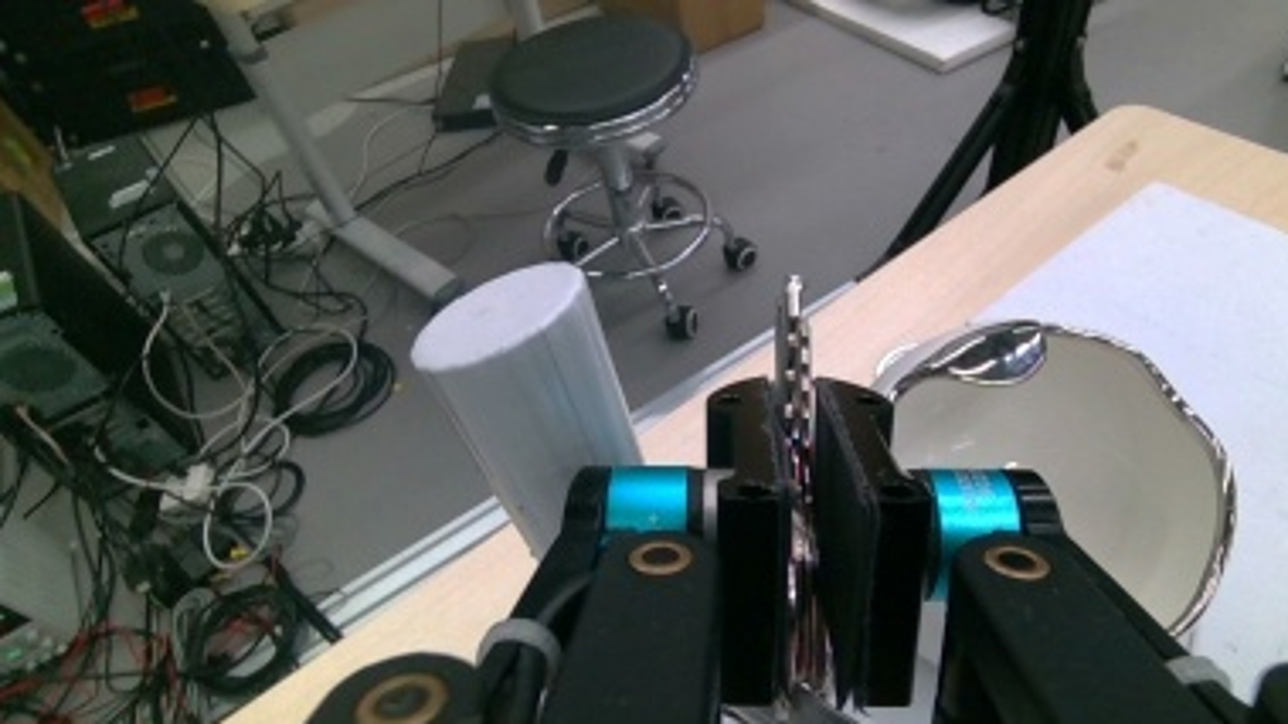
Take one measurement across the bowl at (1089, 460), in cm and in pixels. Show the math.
True size ≈ 12.1 cm
Edge pixels: (922, 346), (1232, 542)
Size in the image = √((1232 - 922)² + (542 - 346)²) = 367 px
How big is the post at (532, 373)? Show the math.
True size ≈ 2.4 cm
Edge pixels: (477, 285), (589, 464)
Size in the image = √((589 - 477)² + (464 - 285)²) = 211 px
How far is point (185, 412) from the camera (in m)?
1.281
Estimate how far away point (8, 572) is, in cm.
100.0
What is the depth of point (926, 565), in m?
0.080
